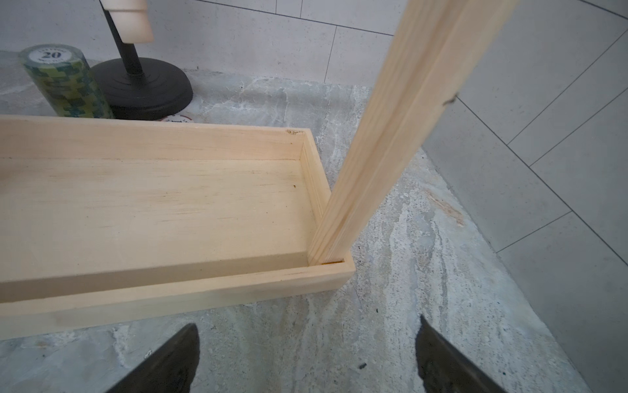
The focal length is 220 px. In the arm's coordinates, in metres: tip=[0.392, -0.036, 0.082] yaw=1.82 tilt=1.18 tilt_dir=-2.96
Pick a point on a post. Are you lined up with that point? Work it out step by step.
Post: pixel (445, 30)
Where the gripper would land if it went straight down: (288, 361)
Gap right in the picture ≈ 0.022 m
Gap up in the picture ≈ 0.048 m
Picture right, in the arm's axes = (cos(yaw), sin(yaw)) = (cos(1.82), sin(1.82)) = (-0.247, 0.969)
Picture up, in the arm's axes = (-sin(yaw), cos(yaw)) = (-0.969, -0.247)
Move = gap right × picture right + gap up × picture up = 0.022 × (-0.247, 0.969) + 0.048 × (-0.969, -0.247) = (-0.052, 0.009) m
New position = tip + move = (0.392, -0.036) + (-0.052, 0.009) = (0.340, -0.027) m
Distance to move = √((-0.052)² + 0.009²) = 0.053 m
Lined up (within 0.02 m)? 0.053 ≥ 0.02, so no
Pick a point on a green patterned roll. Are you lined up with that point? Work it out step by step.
Green patterned roll: pixel (55, 64)
Where the gripper would land if it went straight down: (288, 361)
Gap right in the picture ≈ -0.201 m
Gap up in the picture ≈ 0.167 m
Picture right, in the arm's axes = (cos(yaw), sin(yaw)) = (cos(1.82), sin(1.82)) = (-0.247, 0.969)
Picture up, in the arm's axes = (-sin(yaw), cos(yaw)) = (-0.969, -0.247)
Move = gap right × picture right + gap up × picture up = -0.201 × (-0.247, 0.969) + 0.167 × (-0.969, -0.247) = (-0.112, -0.236) m
New position = tip + move = (0.392, -0.036) + (-0.112, -0.236) = (0.280, -0.272) m
Distance to move = √((-0.112)² + (-0.236)²) = 0.261 m
Lined up (within 0.02 m)? 0.261 ≥ 0.02, so no
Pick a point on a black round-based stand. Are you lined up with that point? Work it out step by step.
Black round-based stand: pixel (145, 86)
Where the gripper would land if it went straight down: (288, 361)
Gap right in the picture ≈ -0.190 m
Gap up in the picture ≈ 0.250 m
Picture right, in the arm's axes = (cos(yaw), sin(yaw)) = (cos(1.82), sin(1.82)) = (-0.247, 0.969)
Picture up, in the arm's axes = (-sin(yaw), cos(yaw)) = (-0.969, -0.247)
Move = gap right × picture right + gap up × picture up = -0.190 × (-0.247, 0.969) + 0.250 × (-0.969, -0.247) = (-0.195, -0.246) m
New position = tip + move = (0.392, -0.036) + (-0.195, -0.246) = (0.197, -0.282) m
Distance to move = √((-0.195)² + (-0.246)²) = 0.314 m
Lined up (within 0.02 m)? 0.314 ≥ 0.02, so no
